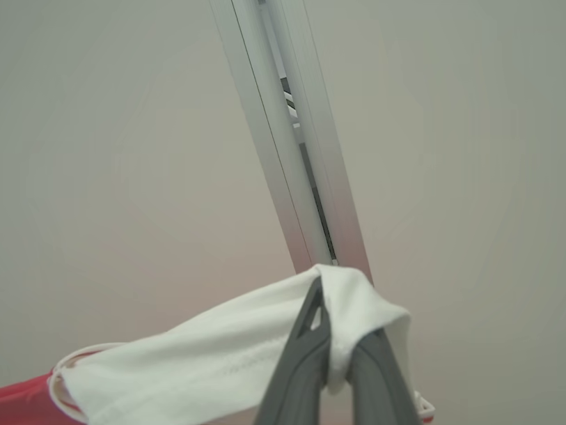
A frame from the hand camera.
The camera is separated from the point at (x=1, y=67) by 0.359 metres.
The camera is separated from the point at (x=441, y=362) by 0.321 metres.
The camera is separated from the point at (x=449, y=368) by 0.319 metres.
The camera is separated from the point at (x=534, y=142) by 0.252 metres.
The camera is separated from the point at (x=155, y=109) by 0.335 metres.
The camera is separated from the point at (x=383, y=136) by 0.298 metres.
